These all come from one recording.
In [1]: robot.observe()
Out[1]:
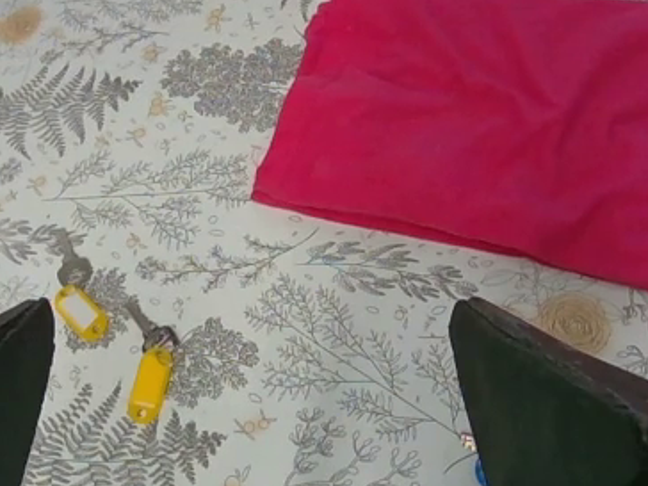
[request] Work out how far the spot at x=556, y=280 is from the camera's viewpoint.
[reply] 425 millimeters or so.
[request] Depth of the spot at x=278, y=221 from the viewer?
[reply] It's roughly 476 millimeters from the lens.
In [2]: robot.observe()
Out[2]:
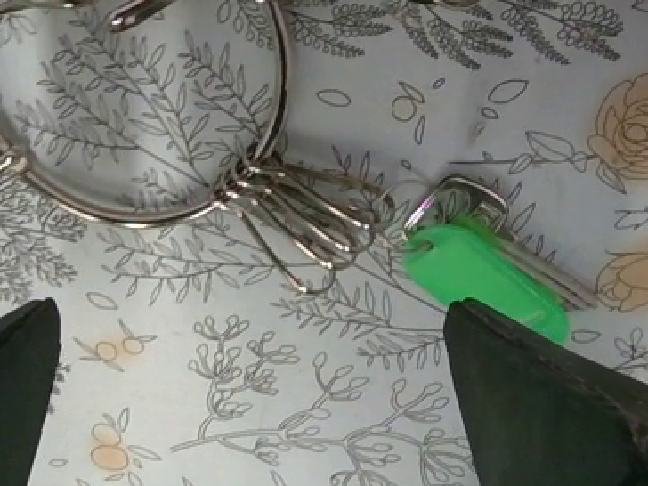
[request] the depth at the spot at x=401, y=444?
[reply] It's 213 millimeters away.
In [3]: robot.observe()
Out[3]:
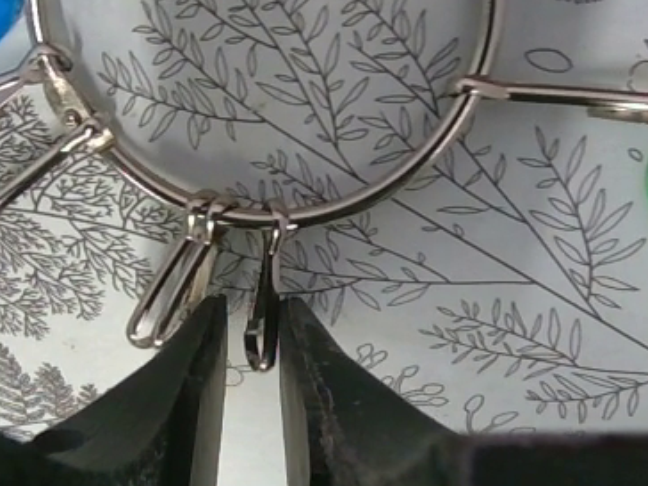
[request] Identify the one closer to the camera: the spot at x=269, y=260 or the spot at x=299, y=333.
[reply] The spot at x=299, y=333, it seems.
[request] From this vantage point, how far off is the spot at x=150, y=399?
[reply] Its depth is about 89 millimeters.
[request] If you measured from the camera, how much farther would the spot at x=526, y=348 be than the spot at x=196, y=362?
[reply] About 47 millimeters further away.
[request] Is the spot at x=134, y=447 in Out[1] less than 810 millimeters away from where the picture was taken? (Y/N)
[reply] Y.
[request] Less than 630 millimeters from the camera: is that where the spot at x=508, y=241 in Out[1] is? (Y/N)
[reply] Y.
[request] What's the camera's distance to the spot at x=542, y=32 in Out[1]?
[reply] The depth is 483 millimeters.
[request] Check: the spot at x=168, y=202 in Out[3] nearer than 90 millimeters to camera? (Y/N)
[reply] N.
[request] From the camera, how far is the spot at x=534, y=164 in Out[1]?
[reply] Roughly 434 millimeters.
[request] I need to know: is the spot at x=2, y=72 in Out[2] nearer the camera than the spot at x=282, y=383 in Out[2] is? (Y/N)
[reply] Y.
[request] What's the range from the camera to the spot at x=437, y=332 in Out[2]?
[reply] I'd say 194 millimeters.
